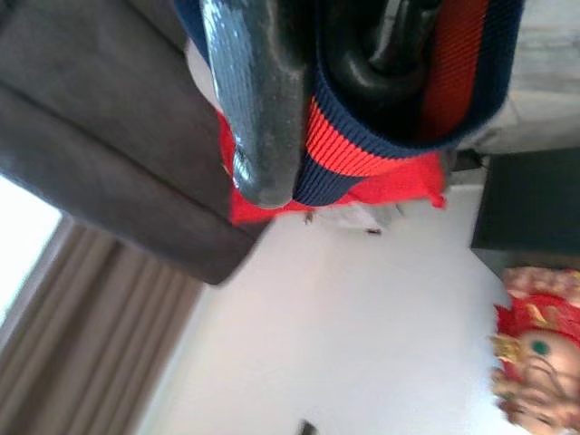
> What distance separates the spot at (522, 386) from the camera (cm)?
approx. 103.7 cm
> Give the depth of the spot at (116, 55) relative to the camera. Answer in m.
approx. 0.859 m
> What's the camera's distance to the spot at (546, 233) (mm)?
approx. 964 mm
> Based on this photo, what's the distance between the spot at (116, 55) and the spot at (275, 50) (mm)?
approx. 950 mm
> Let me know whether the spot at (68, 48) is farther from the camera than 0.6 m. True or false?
true
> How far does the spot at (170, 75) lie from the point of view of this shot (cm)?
approx. 90.0 cm
